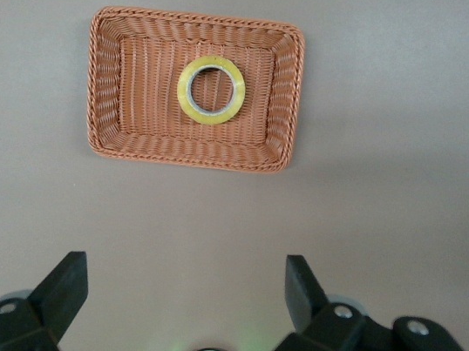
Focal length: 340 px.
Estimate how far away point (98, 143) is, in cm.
57.1
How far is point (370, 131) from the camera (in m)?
0.62
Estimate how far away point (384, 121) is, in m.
0.62
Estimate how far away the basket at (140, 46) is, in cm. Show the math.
Actual size ≈ 34.5 cm
Opposite edges: (88, 79), (298, 100)
Size in pixels = √((298 − 88)² + (100 − 79)²) = 211 px
Depth = focal length × actual size / size in pixels = 340 × 34.5 / 211 = 55.6 cm
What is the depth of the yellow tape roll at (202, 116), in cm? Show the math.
Actual size ≈ 11.2 cm
Opposite edges: (210, 56), (210, 124)
Size in pixels = 124 − 56 = 68 px
Depth = focal length × actual size / size in pixels = 340 × 11.2 / 68 = 56.0 cm
